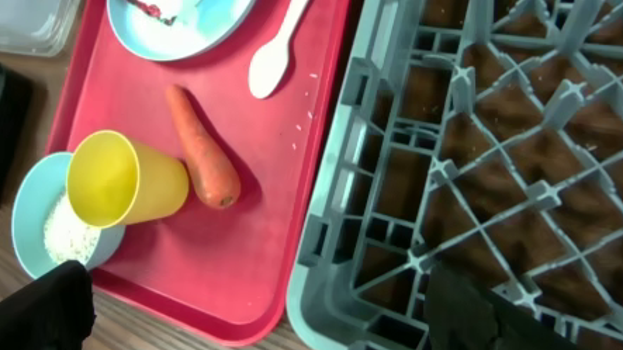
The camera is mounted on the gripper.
Query: If the camera panned right, would the yellow cup seen at x=107, y=183's distance from the centre of the view grow?
Result: yes
Query: In photo terms, if a rope tied to the carrot seen at x=213, y=173 is pulled leftwards, does the carrot seen at x=213, y=173 move toward the centre or away from the centre?
Result: away from the centre
Query: Would moving the yellow cup seen at x=107, y=183 leftward in the camera view bring it horizontally closer to the carrot seen at x=213, y=173?
Result: no
